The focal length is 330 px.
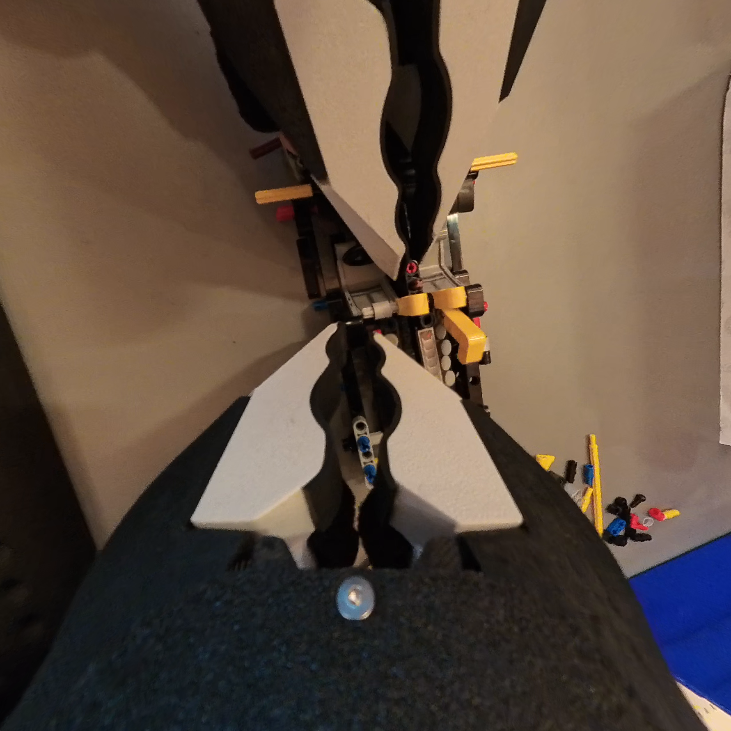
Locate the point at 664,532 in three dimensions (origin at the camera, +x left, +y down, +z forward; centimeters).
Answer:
(-24.4, 13.6, 27.2)

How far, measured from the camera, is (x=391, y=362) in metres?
0.112

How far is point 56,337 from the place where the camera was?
16.1 centimetres

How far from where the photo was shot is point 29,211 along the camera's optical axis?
5.97 inches

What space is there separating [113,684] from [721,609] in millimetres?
357

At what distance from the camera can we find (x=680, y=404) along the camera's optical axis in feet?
0.836

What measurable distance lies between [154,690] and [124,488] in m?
0.176

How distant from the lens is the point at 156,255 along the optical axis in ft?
0.544

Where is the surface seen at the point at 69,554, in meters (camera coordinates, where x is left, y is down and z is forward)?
(0.153, 0.097, 0.167)

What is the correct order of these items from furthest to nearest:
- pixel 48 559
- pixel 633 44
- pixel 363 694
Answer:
pixel 633 44 > pixel 48 559 > pixel 363 694

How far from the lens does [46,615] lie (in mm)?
161

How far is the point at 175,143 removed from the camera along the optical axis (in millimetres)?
161

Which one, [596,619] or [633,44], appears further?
[633,44]

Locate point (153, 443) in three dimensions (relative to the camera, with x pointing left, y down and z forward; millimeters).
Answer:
(116, 43, 178)

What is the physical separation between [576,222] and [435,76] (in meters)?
0.163

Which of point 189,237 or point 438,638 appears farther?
point 189,237

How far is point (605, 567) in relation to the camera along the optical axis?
0.057 meters

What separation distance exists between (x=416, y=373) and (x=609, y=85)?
0.238 metres

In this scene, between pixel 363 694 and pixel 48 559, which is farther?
pixel 48 559

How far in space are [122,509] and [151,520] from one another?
6.18 inches

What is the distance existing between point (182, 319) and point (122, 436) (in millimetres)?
70

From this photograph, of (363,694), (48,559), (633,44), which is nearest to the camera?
(363,694)

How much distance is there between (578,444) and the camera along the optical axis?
0.240m
